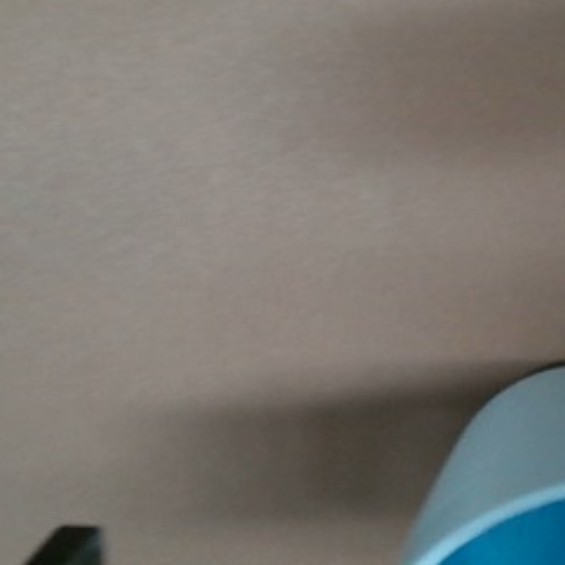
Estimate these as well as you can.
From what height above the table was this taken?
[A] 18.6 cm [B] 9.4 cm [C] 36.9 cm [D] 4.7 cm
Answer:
[A] 18.6 cm
